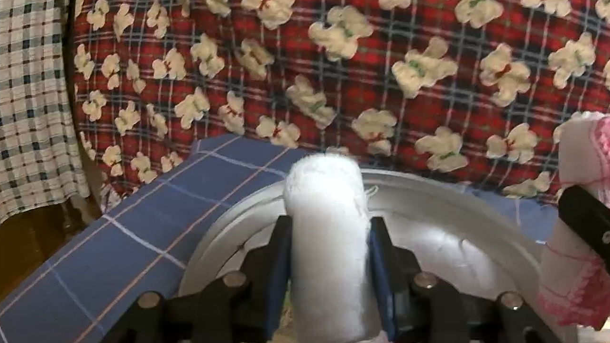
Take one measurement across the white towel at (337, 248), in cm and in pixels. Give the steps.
True span: about 2.9 cm
Edge pixels: (291, 253), (368, 246)
Span in pixels = sqrt((368 - 291)^2 + (253 - 246)^2) = 77 px
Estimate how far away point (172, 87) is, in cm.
48.1
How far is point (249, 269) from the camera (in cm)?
8.7
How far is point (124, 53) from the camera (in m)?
0.462
